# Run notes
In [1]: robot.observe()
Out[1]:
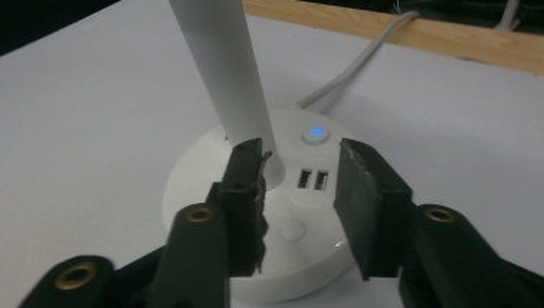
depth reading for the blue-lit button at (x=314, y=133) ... 182 mm
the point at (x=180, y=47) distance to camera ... 369 mm
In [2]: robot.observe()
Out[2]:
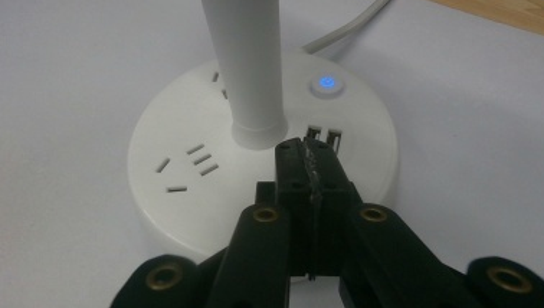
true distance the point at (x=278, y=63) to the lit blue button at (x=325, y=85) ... 47 mm
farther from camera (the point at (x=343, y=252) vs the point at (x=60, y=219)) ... The point at (x=60, y=219)
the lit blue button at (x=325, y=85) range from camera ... 146 mm
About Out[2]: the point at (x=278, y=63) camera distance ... 105 mm
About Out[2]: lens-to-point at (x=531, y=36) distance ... 212 mm
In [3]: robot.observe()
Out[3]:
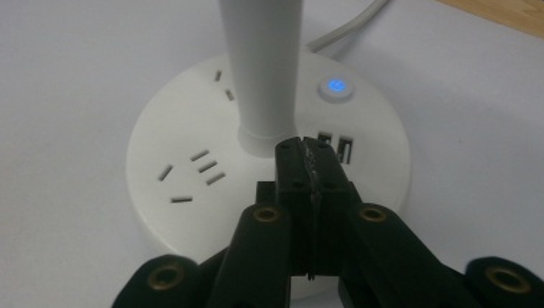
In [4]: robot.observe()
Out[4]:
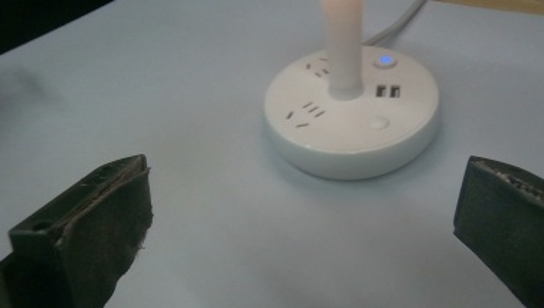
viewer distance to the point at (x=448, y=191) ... 181 mm
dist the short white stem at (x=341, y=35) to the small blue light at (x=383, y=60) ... 62 mm
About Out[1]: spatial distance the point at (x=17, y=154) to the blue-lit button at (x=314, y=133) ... 271 mm
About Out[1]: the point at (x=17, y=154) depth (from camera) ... 277 mm
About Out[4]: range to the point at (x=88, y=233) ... 64 mm
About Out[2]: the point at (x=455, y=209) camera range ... 141 mm
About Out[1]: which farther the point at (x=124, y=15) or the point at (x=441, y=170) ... The point at (x=124, y=15)
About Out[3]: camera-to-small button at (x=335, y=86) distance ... 141 mm
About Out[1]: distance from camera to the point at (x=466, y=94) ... 229 mm
